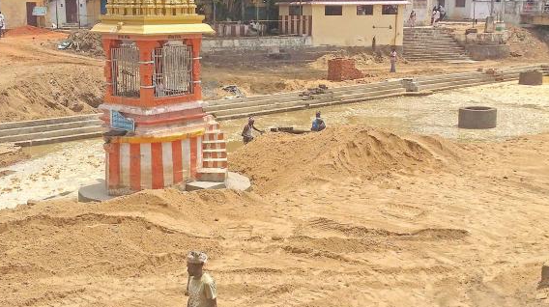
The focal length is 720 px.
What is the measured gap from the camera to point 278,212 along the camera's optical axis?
12.0m

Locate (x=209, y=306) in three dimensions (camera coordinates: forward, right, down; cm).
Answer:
(636, -58, 137)

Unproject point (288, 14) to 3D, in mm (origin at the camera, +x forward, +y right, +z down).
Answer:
(38371, 737, -7370)

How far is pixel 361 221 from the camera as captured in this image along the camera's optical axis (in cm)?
1150

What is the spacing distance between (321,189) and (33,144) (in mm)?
8804

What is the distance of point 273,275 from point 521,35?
39.7 metres

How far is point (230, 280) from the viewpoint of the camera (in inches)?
355

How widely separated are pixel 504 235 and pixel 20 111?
1533cm

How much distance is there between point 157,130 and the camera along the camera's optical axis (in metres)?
12.3

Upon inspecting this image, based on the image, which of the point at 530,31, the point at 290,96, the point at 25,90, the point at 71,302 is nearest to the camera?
the point at 71,302

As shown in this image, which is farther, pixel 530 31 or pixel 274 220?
pixel 530 31

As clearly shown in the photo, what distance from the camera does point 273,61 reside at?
35602 millimetres

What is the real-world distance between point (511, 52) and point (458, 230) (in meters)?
34.0

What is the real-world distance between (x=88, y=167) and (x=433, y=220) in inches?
321

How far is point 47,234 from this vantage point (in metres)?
9.79

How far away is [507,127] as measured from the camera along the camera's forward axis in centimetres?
2144

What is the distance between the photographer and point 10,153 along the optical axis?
17005mm

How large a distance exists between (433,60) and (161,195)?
1224 inches

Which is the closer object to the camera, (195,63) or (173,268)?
(173,268)

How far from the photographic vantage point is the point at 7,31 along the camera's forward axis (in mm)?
40467

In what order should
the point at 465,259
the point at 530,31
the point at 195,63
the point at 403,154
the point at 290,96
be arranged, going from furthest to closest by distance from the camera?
the point at 530,31
the point at 290,96
the point at 403,154
the point at 195,63
the point at 465,259

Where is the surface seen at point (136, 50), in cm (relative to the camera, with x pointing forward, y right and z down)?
(1257, -242, -181)

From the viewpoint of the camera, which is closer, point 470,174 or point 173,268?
point 173,268
